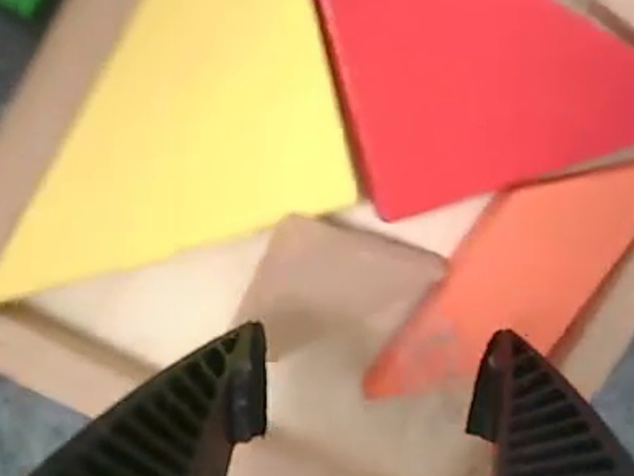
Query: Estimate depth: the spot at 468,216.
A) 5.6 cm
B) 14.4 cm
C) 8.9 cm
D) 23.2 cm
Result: B)
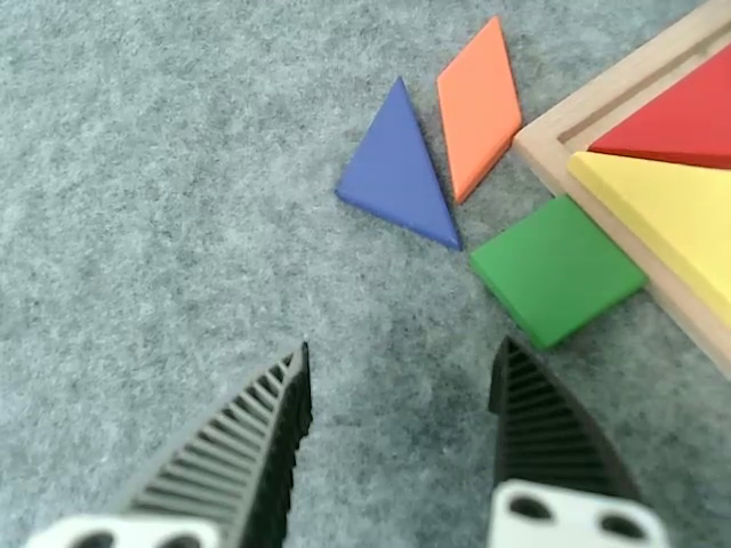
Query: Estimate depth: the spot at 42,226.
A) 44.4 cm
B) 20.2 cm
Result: B)
